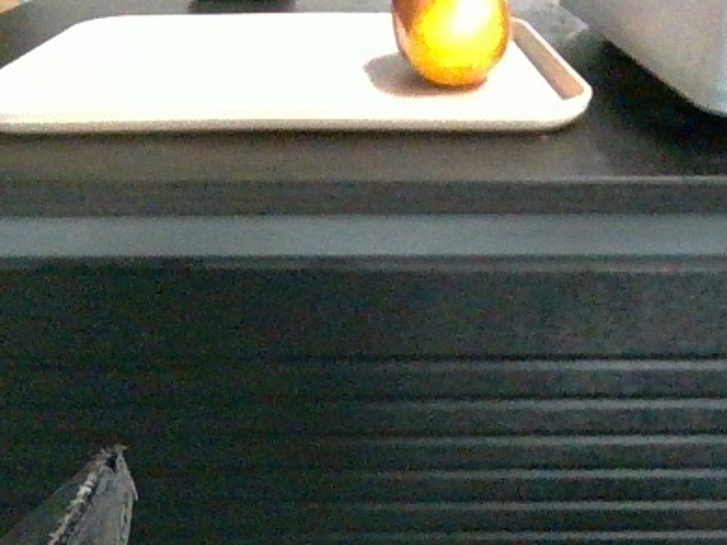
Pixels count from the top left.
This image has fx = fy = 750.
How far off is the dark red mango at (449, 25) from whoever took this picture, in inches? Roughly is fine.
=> approximately 15 inches
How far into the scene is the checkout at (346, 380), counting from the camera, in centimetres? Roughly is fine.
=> approximately 34 centimetres
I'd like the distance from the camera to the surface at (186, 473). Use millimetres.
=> approximately 362 millimetres
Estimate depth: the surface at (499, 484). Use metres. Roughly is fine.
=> approximately 0.37 metres
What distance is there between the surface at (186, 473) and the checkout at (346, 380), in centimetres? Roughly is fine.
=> approximately 9 centimetres
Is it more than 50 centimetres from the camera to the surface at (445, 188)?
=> no
